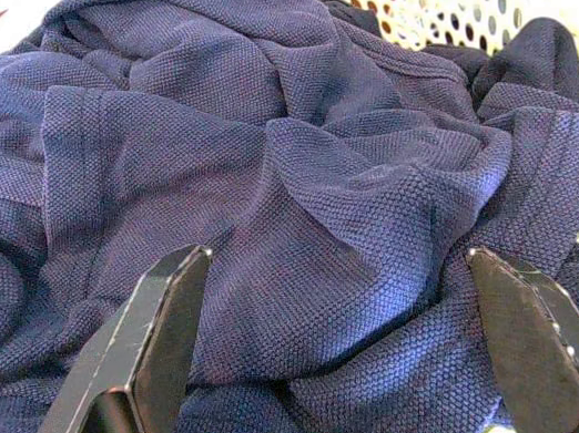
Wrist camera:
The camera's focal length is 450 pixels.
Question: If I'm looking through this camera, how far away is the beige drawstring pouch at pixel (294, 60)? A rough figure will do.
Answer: This photo doesn't show any beige drawstring pouch.

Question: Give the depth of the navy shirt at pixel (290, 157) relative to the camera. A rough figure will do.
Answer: About 126 mm.

